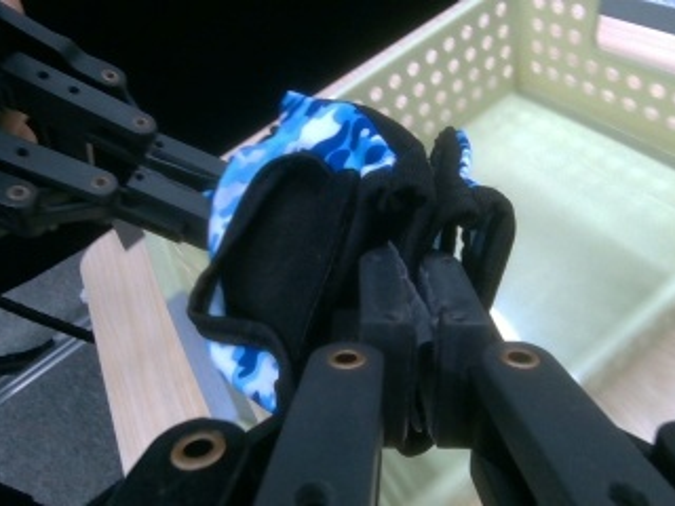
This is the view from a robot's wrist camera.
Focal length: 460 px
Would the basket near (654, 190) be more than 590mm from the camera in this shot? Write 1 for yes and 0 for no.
0
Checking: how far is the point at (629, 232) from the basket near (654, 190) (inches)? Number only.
1.3
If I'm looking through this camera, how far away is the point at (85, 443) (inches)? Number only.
42.1
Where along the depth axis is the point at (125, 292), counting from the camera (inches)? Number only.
14.3
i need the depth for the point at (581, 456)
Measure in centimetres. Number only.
4.9
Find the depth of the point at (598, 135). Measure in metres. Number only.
0.292
